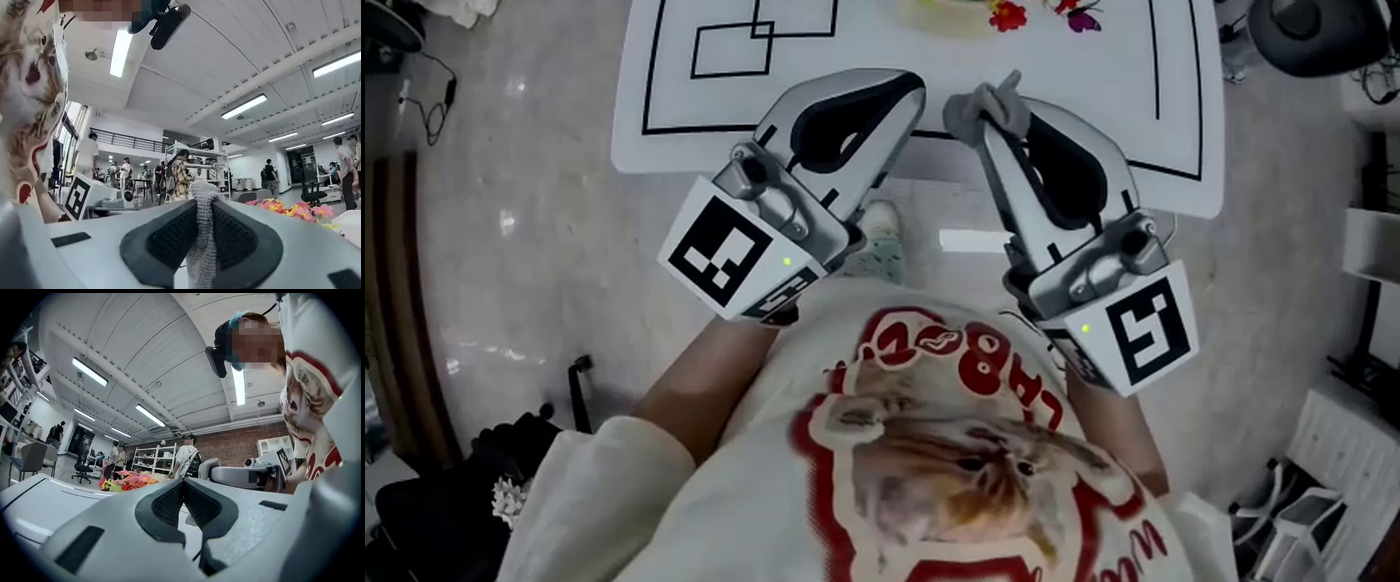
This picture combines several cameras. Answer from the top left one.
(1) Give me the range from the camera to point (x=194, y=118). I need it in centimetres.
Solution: Depth: 373.4 centimetres.
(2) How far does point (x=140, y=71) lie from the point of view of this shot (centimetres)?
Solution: 222.4 centimetres, roughly.
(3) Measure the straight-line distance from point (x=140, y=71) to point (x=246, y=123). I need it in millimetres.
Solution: Roughly 3689 millimetres in a straight line.
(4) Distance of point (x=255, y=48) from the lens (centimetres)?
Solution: That's 144.2 centimetres.
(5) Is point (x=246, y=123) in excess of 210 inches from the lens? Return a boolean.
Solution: False
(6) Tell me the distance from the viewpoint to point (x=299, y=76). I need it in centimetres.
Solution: The depth is 166.5 centimetres.
